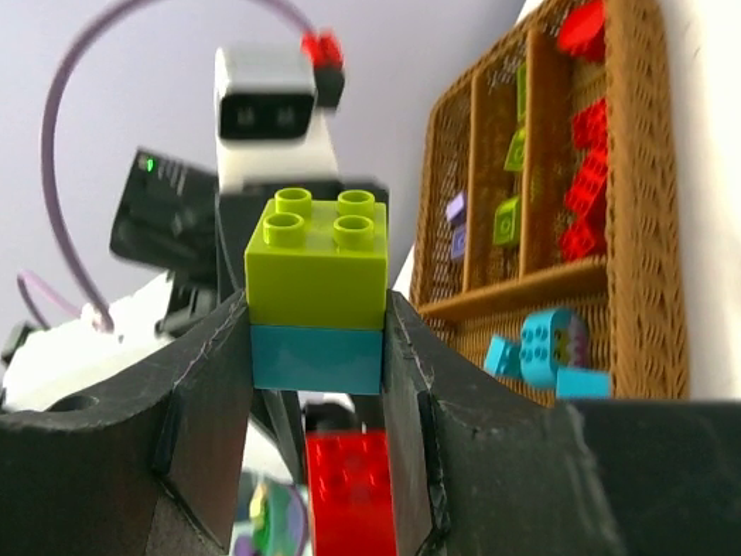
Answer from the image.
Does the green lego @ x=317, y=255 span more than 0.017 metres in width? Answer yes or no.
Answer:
Yes.
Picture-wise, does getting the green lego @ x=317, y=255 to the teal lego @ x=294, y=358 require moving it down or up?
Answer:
Down.
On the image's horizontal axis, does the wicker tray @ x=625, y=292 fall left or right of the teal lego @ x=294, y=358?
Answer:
Right.
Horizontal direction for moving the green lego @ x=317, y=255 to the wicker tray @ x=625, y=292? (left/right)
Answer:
Right.
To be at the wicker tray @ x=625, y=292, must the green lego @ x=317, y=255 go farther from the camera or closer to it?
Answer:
Farther.
